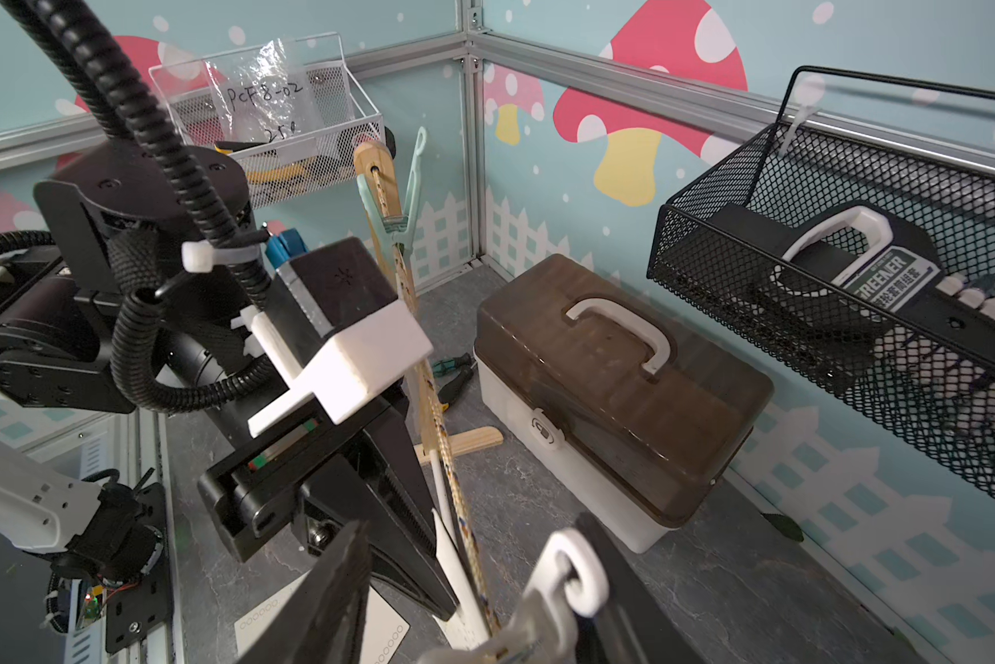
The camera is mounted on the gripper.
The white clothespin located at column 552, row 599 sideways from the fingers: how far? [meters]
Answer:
0.016m right
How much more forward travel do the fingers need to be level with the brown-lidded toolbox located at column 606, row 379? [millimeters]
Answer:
298mm
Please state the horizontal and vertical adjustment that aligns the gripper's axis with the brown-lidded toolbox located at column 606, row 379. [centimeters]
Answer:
15.7cm right and 14.6cm down
